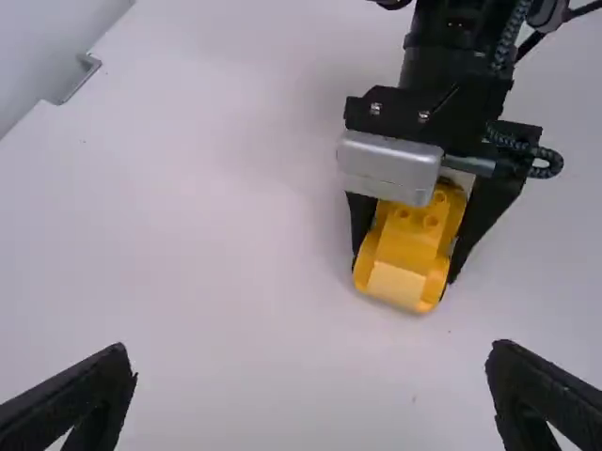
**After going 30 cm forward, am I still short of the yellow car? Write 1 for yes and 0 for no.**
0

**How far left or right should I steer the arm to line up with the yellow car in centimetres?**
right by 5.7 cm

